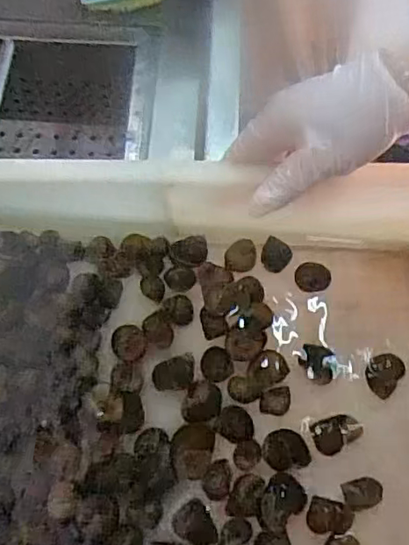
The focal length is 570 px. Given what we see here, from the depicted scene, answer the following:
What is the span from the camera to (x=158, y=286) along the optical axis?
1.349ft

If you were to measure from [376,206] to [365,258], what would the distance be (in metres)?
0.054

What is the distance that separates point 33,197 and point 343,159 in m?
0.219

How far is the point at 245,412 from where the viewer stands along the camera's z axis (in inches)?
15.00

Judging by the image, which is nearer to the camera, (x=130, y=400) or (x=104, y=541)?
(x=104, y=541)

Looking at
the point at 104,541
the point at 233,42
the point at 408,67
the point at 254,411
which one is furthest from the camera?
the point at 233,42

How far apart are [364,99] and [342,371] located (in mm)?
187

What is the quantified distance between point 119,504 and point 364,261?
23.8 centimetres

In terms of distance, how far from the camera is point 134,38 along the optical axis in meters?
0.662

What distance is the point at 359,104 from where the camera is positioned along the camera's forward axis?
0.317 meters

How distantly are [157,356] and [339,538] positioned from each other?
0.163 meters

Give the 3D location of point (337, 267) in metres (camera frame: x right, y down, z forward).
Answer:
(0.099, -0.004, 0.422)

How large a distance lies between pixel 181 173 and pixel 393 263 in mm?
173

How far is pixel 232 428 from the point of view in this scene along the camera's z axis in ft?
1.237

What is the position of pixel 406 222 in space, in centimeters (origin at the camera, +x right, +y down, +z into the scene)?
(14.3, -3.5, 39.8)

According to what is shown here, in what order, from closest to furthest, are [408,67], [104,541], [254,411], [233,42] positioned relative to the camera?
[408,67]
[104,541]
[254,411]
[233,42]

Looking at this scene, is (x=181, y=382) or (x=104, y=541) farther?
(x=181, y=382)

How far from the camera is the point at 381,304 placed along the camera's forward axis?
1.370 ft

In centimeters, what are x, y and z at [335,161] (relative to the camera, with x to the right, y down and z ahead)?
(7.7, -6.5, 33.0)

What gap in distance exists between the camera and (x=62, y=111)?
769 millimetres

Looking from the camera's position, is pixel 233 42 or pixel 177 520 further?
pixel 233 42

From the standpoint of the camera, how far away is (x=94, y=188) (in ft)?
1.293

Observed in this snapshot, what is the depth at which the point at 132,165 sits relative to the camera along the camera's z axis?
0.382m
